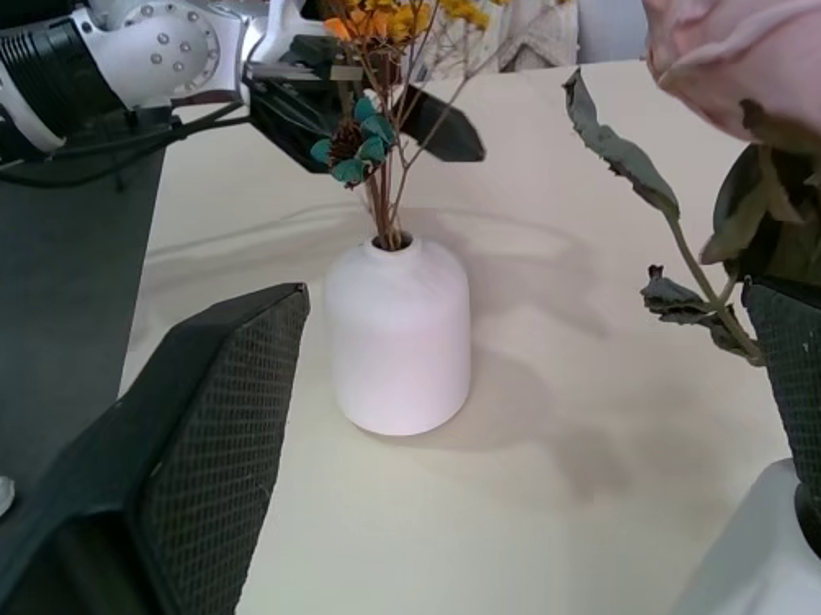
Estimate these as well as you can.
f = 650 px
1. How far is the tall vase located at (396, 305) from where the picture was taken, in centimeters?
30 centimeters.
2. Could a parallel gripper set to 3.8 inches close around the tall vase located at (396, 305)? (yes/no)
Yes.
